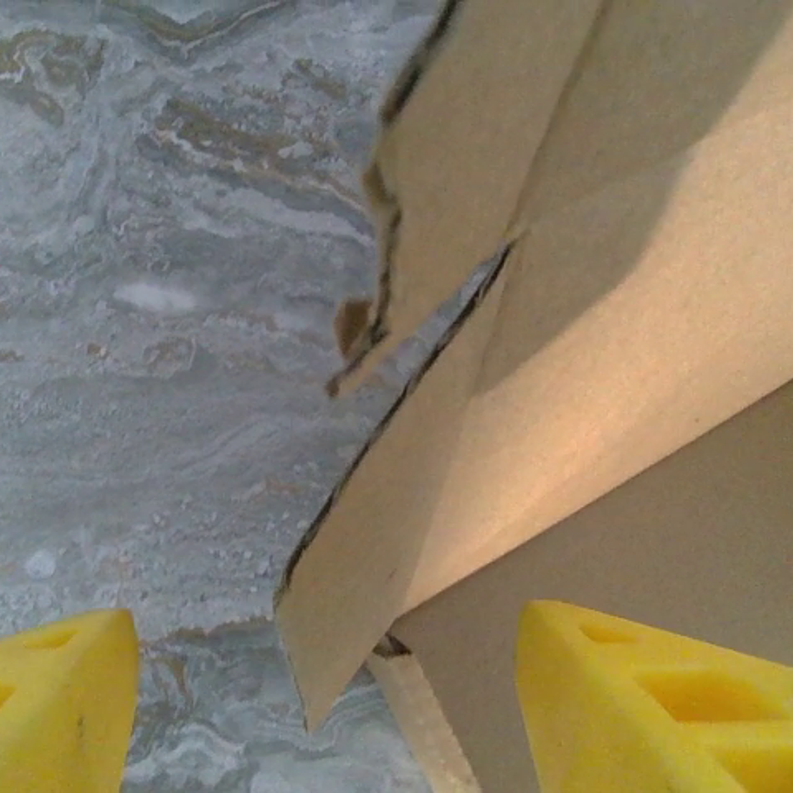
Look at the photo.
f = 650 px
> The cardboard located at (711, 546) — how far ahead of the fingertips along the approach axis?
Roughly 6.5 inches
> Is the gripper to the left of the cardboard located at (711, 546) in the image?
Yes
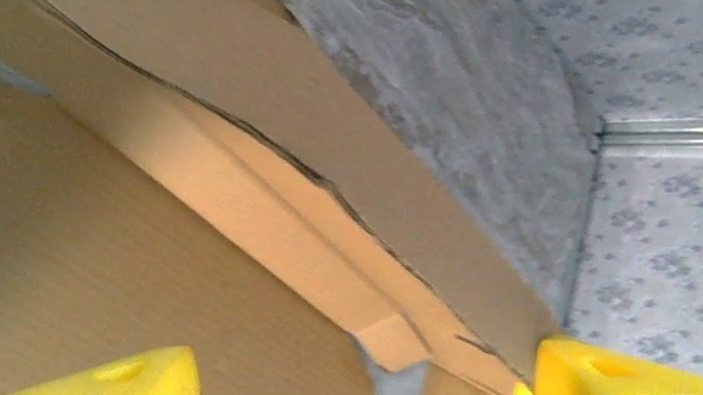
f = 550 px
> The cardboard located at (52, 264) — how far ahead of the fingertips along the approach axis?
Roughly 6.7 inches
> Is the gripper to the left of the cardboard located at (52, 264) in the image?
No
